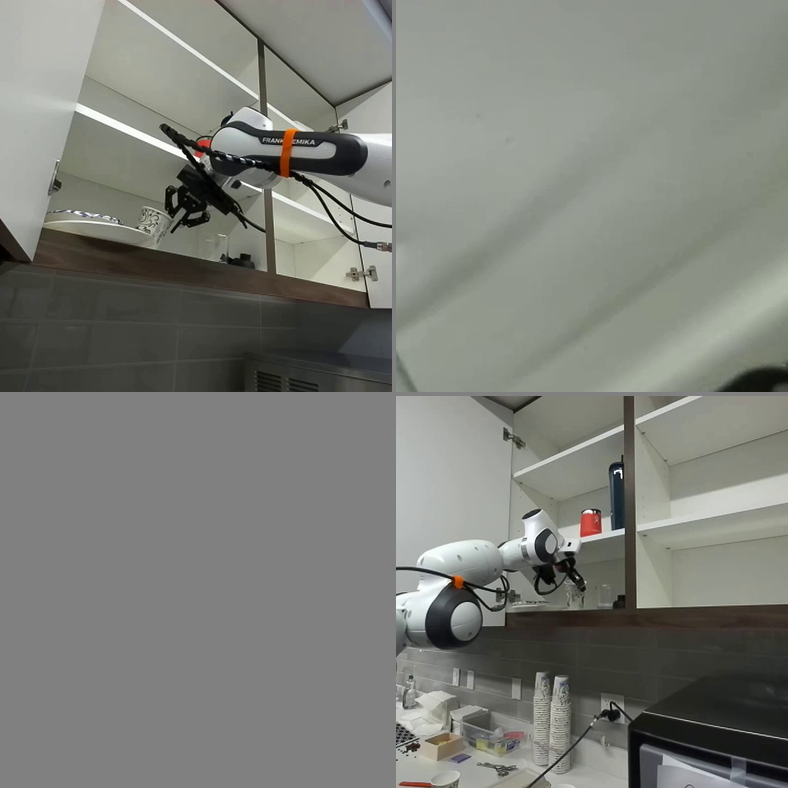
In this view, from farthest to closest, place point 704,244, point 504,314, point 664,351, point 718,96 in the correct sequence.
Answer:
point 664,351
point 704,244
point 504,314
point 718,96

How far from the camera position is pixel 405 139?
0.627 feet

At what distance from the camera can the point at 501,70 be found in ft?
0.607

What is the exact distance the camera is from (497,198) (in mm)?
223

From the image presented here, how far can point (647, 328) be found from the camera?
1.141 feet

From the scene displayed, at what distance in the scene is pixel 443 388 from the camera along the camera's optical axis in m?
0.305

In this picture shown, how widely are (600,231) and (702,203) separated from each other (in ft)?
0.111

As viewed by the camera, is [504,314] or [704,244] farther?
[704,244]

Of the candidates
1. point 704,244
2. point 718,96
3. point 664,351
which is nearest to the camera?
point 718,96

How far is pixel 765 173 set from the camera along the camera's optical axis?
0.904 feet

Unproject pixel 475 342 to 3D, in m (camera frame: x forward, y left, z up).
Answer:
(0.286, 0.034, -0.044)

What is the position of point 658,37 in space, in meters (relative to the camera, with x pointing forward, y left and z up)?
(0.195, -0.014, 0.034)

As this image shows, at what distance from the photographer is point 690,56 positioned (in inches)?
8.11

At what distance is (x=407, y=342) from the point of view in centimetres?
26.5

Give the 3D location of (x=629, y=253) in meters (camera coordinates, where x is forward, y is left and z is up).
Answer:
(0.283, -0.012, -0.018)

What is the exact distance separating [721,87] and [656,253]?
3.27 inches

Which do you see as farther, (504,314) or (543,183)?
(504,314)

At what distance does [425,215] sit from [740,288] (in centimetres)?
16.6

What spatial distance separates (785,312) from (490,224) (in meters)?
0.177

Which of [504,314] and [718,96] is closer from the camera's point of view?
[718,96]

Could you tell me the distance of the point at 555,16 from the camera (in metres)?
0.178
